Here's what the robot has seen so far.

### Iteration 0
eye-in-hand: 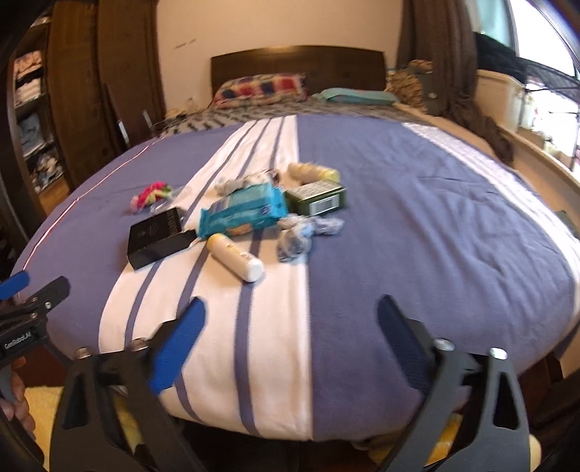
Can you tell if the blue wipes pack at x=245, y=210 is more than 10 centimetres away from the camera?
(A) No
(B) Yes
(B)
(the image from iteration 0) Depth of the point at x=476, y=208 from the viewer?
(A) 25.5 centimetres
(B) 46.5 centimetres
(A)

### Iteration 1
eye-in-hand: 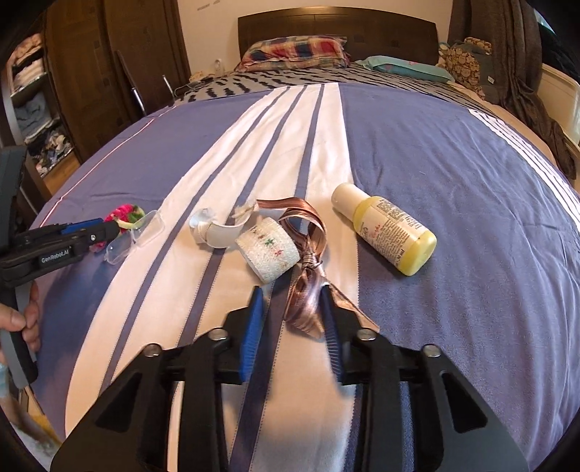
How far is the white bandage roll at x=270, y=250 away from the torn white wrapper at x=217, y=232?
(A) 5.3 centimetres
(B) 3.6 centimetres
(A)

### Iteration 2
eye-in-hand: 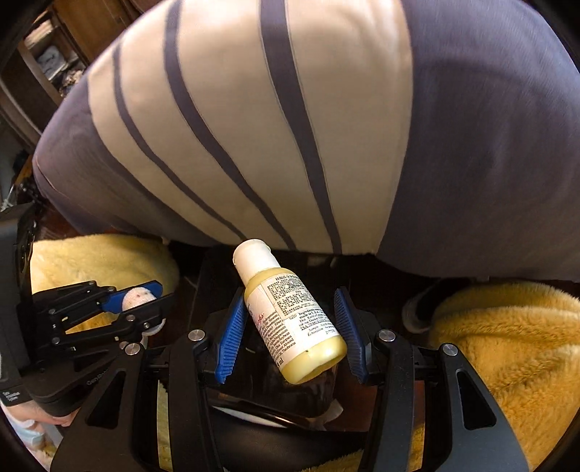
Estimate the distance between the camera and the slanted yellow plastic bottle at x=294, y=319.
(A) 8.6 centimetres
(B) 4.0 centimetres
(A)
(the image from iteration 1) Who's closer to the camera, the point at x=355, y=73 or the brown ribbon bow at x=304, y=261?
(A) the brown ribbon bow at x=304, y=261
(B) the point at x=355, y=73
(A)
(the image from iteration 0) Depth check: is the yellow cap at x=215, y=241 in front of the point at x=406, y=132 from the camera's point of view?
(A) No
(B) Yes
(B)
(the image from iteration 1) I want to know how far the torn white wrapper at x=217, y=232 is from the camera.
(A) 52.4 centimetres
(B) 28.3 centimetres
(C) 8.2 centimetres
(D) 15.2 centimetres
(D)
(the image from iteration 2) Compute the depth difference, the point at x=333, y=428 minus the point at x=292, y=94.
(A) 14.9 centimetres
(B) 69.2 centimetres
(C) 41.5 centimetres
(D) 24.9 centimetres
(D)
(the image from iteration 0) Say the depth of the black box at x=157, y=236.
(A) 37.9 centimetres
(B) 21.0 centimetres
(B)
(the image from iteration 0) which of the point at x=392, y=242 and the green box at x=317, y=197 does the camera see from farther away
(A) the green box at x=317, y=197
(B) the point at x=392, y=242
(A)
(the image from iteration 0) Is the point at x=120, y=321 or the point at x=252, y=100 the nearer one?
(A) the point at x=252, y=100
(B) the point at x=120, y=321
(B)
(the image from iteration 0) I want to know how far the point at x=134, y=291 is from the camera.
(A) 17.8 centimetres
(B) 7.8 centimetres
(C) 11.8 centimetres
(A)
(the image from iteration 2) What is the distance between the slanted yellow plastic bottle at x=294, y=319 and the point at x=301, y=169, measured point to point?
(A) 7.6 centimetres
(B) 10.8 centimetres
(A)
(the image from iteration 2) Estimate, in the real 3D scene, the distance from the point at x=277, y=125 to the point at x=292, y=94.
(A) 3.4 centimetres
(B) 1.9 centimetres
(B)
